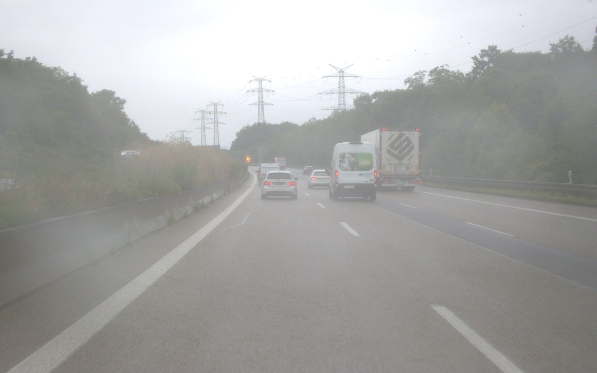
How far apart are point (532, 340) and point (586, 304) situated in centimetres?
282

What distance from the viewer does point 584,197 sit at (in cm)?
4530

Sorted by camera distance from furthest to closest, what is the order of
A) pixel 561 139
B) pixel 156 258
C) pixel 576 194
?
1. pixel 561 139
2. pixel 576 194
3. pixel 156 258

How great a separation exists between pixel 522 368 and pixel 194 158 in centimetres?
3285

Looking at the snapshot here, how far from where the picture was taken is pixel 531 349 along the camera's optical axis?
9.02 metres

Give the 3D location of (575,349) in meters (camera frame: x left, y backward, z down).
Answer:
(-2.36, -9.04, 1.41)

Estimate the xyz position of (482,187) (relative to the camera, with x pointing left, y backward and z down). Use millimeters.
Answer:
(-11447, -65507, 271)

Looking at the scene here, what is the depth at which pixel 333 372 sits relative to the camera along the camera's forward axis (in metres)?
7.88

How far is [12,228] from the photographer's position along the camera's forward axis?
1265cm

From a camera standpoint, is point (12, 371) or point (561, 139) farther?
point (561, 139)

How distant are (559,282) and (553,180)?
48.6m

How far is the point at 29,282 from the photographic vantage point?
12352 millimetres

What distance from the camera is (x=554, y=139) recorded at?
6796cm

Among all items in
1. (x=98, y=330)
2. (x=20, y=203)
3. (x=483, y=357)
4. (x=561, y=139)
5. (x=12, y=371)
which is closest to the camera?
(x=12, y=371)

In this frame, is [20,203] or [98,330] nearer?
[98,330]

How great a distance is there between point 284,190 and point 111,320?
3980cm

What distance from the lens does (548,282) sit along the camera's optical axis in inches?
553

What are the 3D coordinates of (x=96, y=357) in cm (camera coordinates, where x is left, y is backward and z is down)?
(161, -857, 140)

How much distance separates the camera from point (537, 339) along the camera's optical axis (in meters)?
9.45

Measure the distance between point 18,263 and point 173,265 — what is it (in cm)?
445

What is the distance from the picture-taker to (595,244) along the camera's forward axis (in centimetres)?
2124

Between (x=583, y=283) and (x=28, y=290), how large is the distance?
7.28m

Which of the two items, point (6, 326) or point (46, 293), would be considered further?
point (46, 293)
